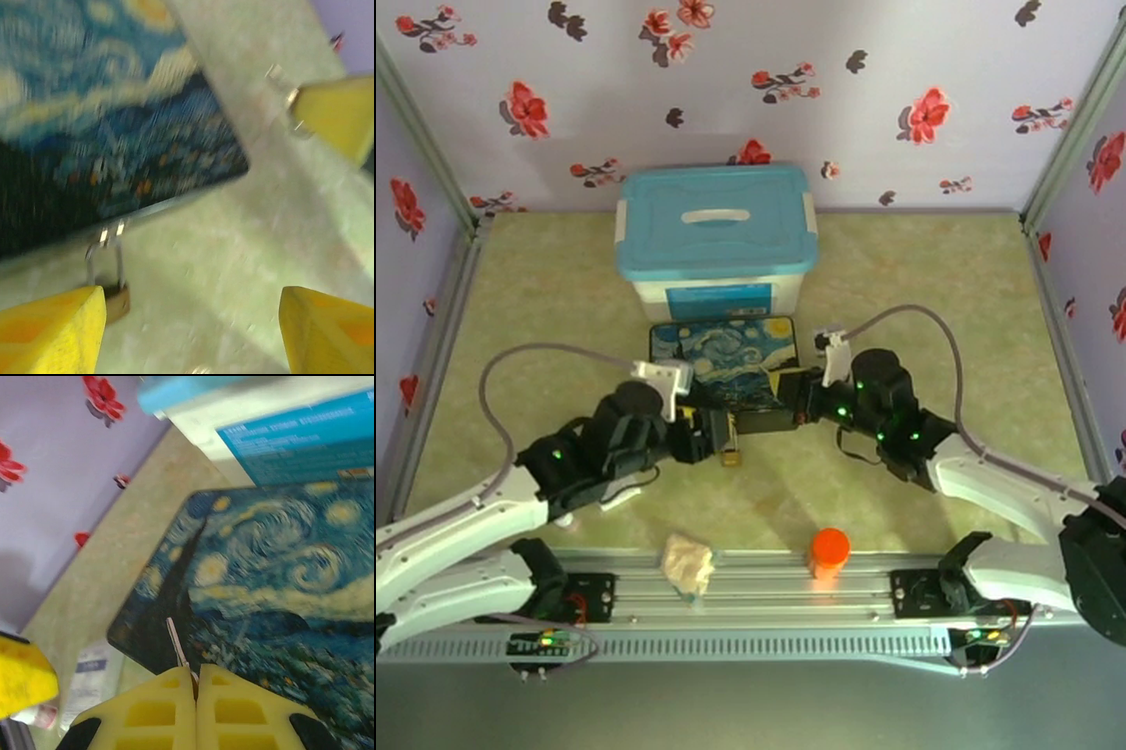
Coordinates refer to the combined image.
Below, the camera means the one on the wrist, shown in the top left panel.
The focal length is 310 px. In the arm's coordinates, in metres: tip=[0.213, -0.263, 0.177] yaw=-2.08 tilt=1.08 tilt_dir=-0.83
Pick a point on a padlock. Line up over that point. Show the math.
Padlock: at (114, 290)
Going straight down, the gripper lands at: (114, 305)
Gap right in the picture ≈ 0.019 m
Gap up in the picture ≈ 0.016 m
Picture right, in the arm's axes = (cos(yaw), sin(yaw)) = (cos(-2.08), sin(-2.08)) = (-0.487, -0.873)
Picture up, in the arm's axes = (-sin(yaw), cos(yaw)) = (0.873, -0.487)
Move = gap right × picture right + gap up × picture up = 0.019 × (-0.487, -0.873) + 0.016 × (0.873, -0.487) = (0.005, -0.024) m
Target = tip + move = (0.213, -0.263) + (0.005, -0.024) = (0.218, -0.287) m
Length of the move = √(0.005² + (-0.024)²) = 0.025 m
Lined up already (within 0.02 m)? 0.025 ≥ 0.02, so no
